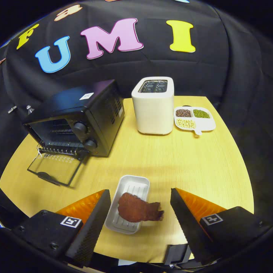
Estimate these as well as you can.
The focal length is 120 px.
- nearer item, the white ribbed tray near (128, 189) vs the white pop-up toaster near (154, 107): the white ribbed tray
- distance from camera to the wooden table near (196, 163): 30.4 cm
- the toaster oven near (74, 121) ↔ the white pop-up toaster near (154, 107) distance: 21.6 cm
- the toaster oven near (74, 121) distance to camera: 27.0 cm
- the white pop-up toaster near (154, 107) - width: 11.6 cm
